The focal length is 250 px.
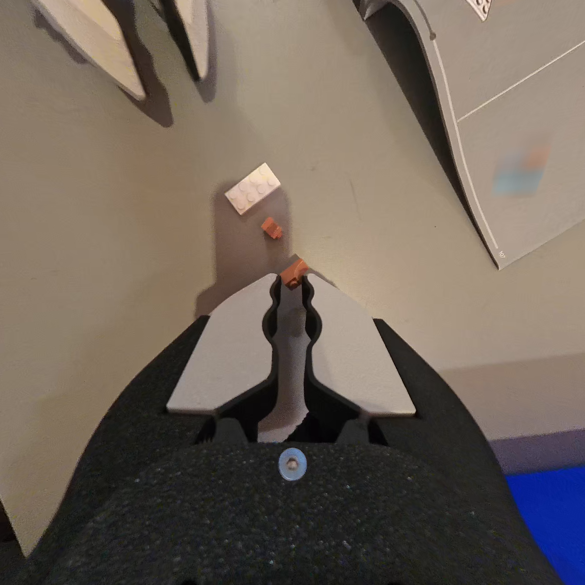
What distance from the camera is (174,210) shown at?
157mm

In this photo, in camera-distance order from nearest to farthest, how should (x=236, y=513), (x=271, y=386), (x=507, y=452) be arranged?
(x=236, y=513) < (x=271, y=386) < (x=507, y=452)

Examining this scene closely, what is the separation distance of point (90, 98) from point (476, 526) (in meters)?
0.247

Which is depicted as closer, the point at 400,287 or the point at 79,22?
the point at 79,22

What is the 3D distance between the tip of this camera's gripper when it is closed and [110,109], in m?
0.152

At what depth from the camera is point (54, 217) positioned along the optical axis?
0.512ft

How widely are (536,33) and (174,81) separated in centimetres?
20.3

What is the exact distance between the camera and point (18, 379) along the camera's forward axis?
16.5 centimetres

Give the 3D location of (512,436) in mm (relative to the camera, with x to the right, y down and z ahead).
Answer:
(157, 102, 175)

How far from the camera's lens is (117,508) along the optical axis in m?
0.043

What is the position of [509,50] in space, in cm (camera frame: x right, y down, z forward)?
(11.6, -12.9, 13.1)

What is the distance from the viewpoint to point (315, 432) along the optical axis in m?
0.171

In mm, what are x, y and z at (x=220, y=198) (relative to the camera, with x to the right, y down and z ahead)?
(-46, -60, 157)

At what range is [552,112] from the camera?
14.5 centimetres

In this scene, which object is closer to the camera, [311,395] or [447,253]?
[311,395]

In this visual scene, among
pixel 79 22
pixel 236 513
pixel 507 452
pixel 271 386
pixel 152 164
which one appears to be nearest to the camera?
pixel 236 513

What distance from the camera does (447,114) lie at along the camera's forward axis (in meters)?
0.136

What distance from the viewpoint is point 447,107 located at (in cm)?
13.5

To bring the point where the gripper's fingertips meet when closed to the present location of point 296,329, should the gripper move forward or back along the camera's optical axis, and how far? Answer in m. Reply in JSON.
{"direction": "forward", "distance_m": 0.021}

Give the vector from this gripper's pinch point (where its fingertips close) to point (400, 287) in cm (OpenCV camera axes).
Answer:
(7.2, 0.5, 2.0)

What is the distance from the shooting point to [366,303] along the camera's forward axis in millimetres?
165

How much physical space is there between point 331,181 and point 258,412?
0.461 ft

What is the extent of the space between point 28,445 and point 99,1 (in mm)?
254

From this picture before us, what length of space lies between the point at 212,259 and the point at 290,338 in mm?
74

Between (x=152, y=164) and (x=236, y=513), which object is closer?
(x=236, y=513)

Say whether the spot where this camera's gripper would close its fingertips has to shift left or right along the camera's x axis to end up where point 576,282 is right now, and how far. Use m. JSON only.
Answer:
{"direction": "right", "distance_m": 0.191}

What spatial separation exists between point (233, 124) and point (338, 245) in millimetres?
100
